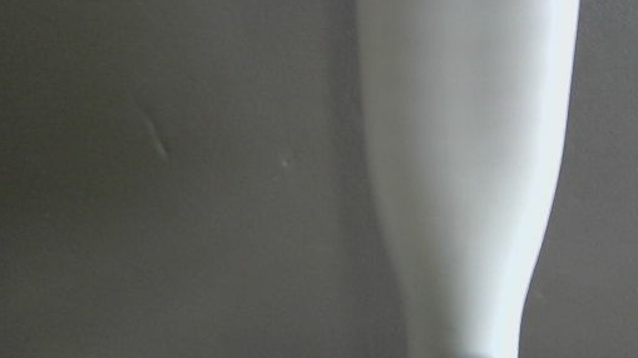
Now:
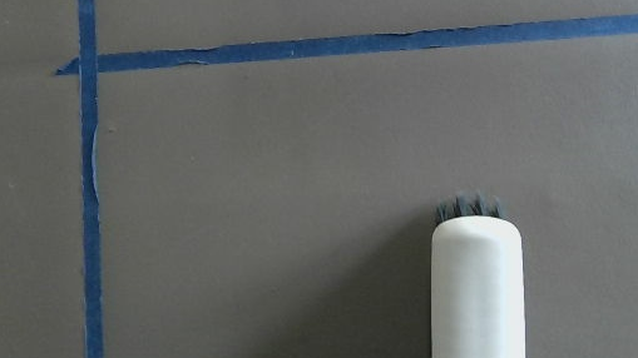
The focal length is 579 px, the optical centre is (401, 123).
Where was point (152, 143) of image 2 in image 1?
out of view
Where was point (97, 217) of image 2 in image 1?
out of view
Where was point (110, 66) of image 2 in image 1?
out of view
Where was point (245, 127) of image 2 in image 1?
out of view
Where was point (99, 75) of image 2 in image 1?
out of view
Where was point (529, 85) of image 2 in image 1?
out of view
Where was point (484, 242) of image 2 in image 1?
out of view
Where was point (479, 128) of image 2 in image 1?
out of view
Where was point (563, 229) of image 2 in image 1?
out of view
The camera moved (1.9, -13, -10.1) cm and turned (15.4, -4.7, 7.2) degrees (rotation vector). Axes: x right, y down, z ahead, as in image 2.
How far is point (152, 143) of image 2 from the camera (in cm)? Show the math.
Same point in image 1: out of view, so can't triangulate
Depth: about 31.9 cm
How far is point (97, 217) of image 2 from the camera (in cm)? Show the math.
Same point in image 1: out of view, so can't triangulate
Depth: about 31.8 cm
